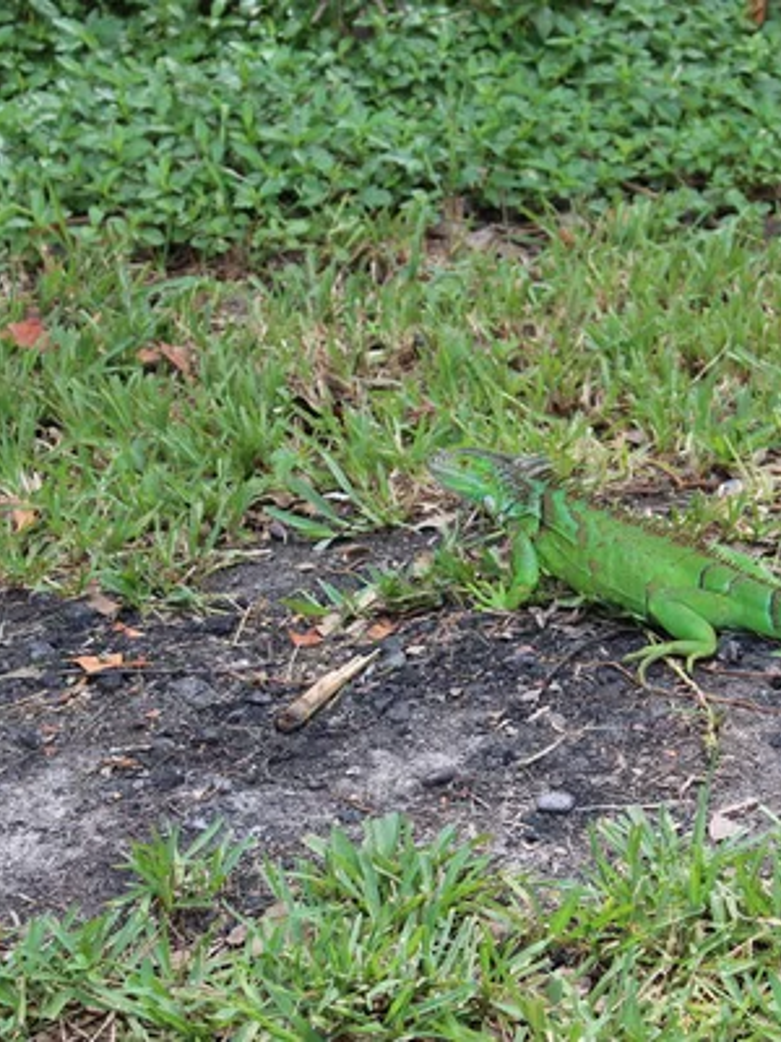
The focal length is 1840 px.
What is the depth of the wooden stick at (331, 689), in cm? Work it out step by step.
Opposite edges: (281, 731), (374, 649)
Actual span ≈ 27.3 cm
Apparent span = sqrt((374 - 281)^2 + (731 - 649)^2) = 124 px
Distance = focal length * actual span / apparent span = 1840 * 27.3 / 124 = 405.1 cm
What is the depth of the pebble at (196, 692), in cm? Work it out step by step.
Opposite edges: (175, 680), (214, 703)
Actual span ≈ 10.1 cm
Apparent span = sqrt((214 - 175)^2 + (703 - 680)^2) = 45 px
Distance = focal length * actual span / apparent span = 1840 * 10.1 / 45 = 413.0 cm
